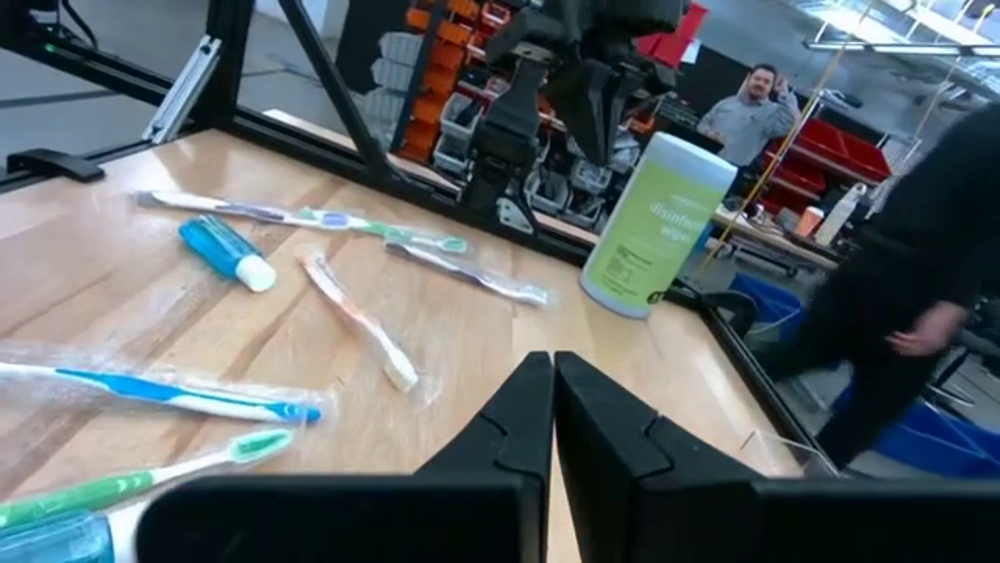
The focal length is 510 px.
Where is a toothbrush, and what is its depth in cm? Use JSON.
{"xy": [96, 494], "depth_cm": 22.3}
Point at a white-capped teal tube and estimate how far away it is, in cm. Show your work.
Pixel: (216, 243)
Endpoints: (216, 268), (241, 238)
Apparent span = √((241 - 216)² + (268 - 238)²) = 39 px
Actual span ≈ 3.1 cm
Depth = focal length × actual span / apparent span = 510 × 3.1 / 39 = 40.5 cm
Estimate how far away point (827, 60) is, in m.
4.168
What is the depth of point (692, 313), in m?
0.740
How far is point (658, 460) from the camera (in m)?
0.061
